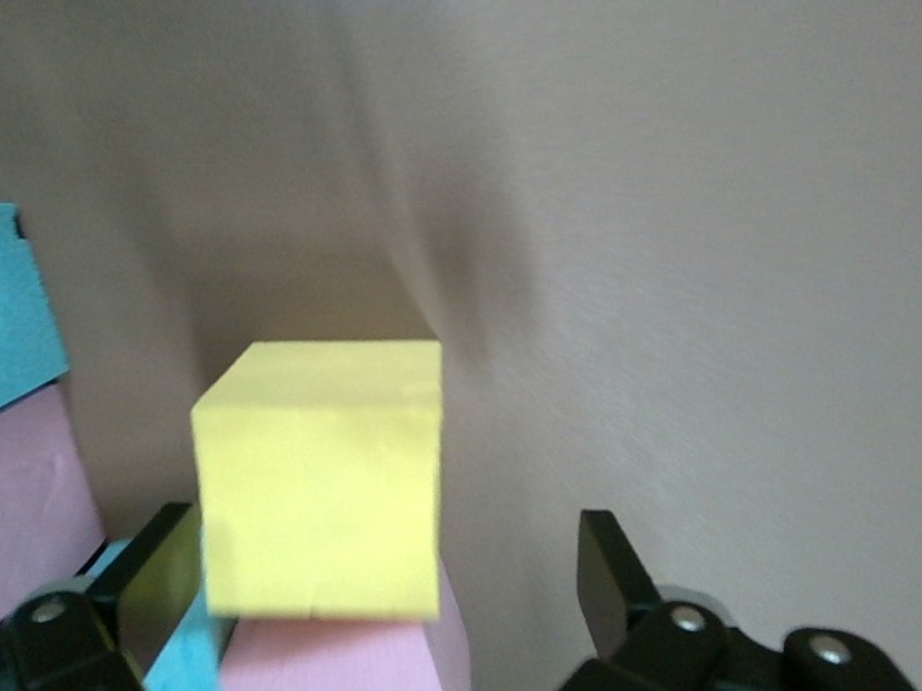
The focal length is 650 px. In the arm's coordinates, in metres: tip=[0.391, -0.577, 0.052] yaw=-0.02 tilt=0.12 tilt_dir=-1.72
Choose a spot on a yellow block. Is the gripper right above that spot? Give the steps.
Yellow block: pixel (317, 437)
Going straight down, the gripper lands at: (390, 542)
Offset right in the picture ≈ -0.015 m
Offset up in the picture ≈ 0.035 m
Picture right, in the arm's axes = (cos(yaw), sin(yaw)) = (cos(-0.02), sin(-0.02)) = (1.000, -0.020)
Picture up, in the arm's axes = (-sin(yaw), cos(yaw)) = (0.020, 1.000)
Move = offset right * picture right + offset up * picture up = -0.015 * (1.000, -0.020) + 0.035 * (0.020, 1.000) = (-0.014, 0.035) m
Goal = tip + move = (0.391, -0.577) + (-0.014, 0.035) = (0.377, -0.542) m
Length of the move = sqrt((-0.014)^2 + 0.035^2) = 0.038 m
Lined up (within 0.02 m)? 0.038 >= 0.02, so no
